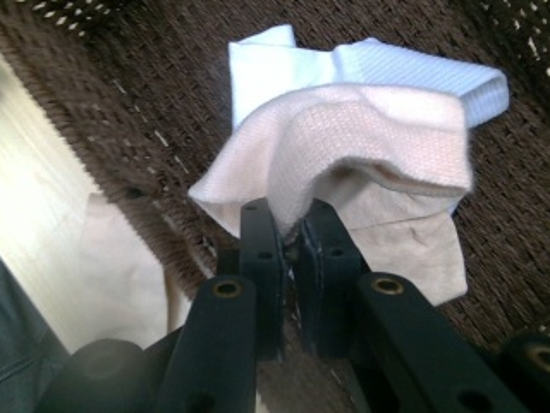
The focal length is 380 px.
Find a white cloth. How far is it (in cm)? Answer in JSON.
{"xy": [274, 67], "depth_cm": 26.6}
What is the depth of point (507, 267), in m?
0.265
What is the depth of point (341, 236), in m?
0.086
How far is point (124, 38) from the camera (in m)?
0.290
